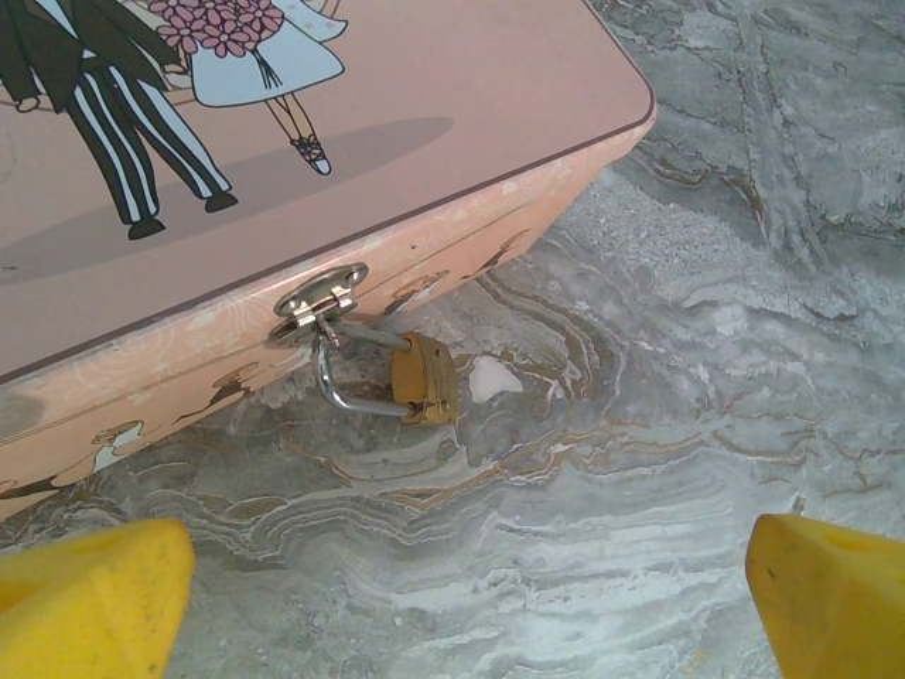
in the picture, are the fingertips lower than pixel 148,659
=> No.
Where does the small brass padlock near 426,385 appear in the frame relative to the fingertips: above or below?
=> In the frame, the small brass padlock near 426,385 is above the fingertips.
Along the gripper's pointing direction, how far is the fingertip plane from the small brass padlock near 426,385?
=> That'd be 84 mm.
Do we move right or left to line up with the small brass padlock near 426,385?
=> That's left.
